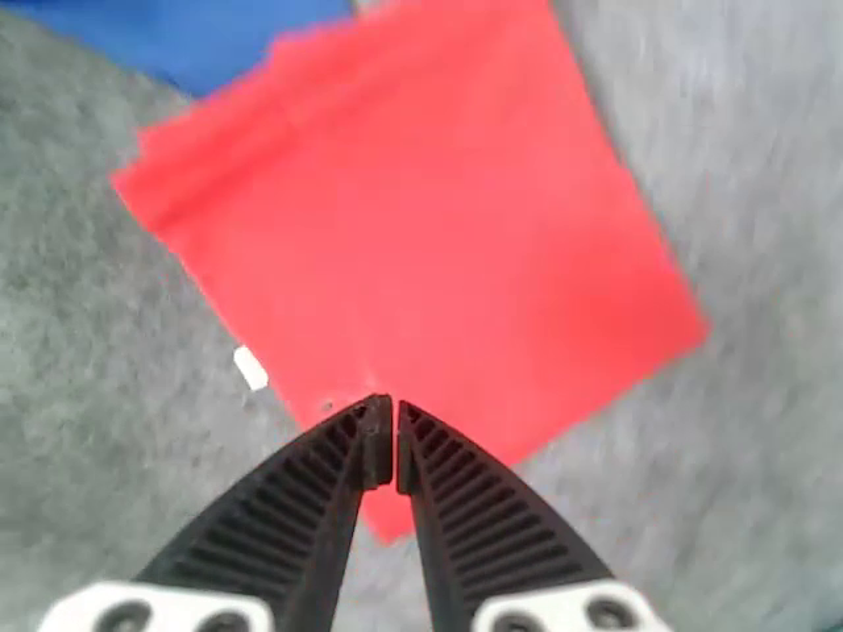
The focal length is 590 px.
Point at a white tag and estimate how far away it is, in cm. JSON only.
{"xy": [248, 370], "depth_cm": 23.1}
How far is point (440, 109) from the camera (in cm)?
21.7
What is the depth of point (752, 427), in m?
0.248
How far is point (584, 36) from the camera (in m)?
0.216
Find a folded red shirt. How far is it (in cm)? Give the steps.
Position in the image: (410, 237)
Opposite edges: (291, 36), (558, 434)
Apparent size = √((558 − 291)² + (434 − 36)²) = 479 px
True size ≈ 18.0 cm
Depth = focal length × true size ÷ apparent size = 590 × 18.0 ÷ 479 = 22.2 cm
